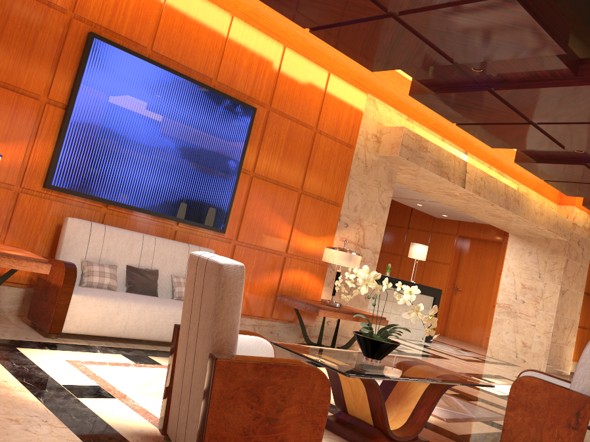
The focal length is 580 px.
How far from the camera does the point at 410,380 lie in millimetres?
3574

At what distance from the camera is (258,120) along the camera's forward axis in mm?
6606

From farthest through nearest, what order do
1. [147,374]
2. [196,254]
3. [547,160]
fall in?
[547,160] > [147,374] > [196,254]

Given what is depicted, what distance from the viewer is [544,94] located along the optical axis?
5.93 metres

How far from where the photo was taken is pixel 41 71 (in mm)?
4949

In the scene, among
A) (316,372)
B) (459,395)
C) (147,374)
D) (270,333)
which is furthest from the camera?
(270,333)

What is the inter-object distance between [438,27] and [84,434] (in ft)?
13.5

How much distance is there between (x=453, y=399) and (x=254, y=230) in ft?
9.25

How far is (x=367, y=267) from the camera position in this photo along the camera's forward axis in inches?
159

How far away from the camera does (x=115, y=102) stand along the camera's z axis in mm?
5374

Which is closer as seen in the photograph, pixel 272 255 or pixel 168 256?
pixel 168 256

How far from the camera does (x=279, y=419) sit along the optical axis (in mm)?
2499

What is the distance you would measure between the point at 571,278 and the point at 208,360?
1174cm

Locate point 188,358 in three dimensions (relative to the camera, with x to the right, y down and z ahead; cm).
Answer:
(-49, 63, 273)

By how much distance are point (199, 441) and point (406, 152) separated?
20.4 ft

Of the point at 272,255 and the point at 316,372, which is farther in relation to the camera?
the point at 272,255

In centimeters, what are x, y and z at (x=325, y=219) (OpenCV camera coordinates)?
(40, -2, 754)

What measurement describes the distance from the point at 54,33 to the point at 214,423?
3.97 m

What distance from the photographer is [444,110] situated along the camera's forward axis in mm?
7221

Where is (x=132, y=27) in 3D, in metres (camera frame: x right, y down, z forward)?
(-1.54, -1.84, 5.45)

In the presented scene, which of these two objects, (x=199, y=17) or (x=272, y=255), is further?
(x=272, y=255)

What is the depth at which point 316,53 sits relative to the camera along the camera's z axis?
23.4 feet

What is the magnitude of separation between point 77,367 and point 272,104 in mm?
3799
